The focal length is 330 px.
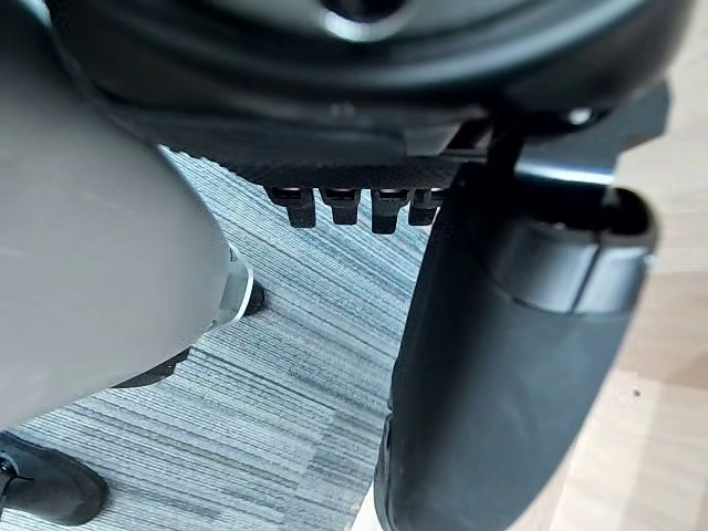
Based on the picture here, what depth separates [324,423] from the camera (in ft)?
1.73

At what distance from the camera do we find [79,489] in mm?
386

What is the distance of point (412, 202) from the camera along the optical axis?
136 millimetres

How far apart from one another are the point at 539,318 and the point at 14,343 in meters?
0.09

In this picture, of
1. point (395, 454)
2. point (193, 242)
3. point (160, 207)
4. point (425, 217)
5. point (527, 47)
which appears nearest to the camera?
point (527, 47)

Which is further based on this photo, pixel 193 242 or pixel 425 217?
pixel 425 217

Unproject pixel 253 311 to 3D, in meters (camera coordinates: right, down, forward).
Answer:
(-0.169, 0.044, 0.489)

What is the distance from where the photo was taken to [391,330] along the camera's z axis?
1.894 ft

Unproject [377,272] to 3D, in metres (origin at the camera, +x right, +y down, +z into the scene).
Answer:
(0.017, -0.016, 0.571)

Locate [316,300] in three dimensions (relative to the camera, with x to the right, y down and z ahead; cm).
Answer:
(-8.2, 3.0, 52.6)

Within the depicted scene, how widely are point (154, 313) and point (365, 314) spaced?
46.5 centimetres

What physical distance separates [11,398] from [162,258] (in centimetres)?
4.6

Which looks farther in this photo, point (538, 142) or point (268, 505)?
point (268, 505)

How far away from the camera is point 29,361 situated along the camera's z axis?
2.57 inches

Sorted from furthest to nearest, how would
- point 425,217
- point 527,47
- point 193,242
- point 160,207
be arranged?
1. point 425,217
2. point 193,242
3. point 160,207
4. point 527,47

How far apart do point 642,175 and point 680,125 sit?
0.05 metres

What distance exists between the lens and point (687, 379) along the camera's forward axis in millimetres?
480

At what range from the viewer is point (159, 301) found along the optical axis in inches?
3.99

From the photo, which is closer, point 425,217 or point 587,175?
point 587,175

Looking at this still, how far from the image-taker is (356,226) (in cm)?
55.7

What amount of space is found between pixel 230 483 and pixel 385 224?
1.581 ft

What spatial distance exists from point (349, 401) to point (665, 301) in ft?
1.44

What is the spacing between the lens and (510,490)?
0.05 meters
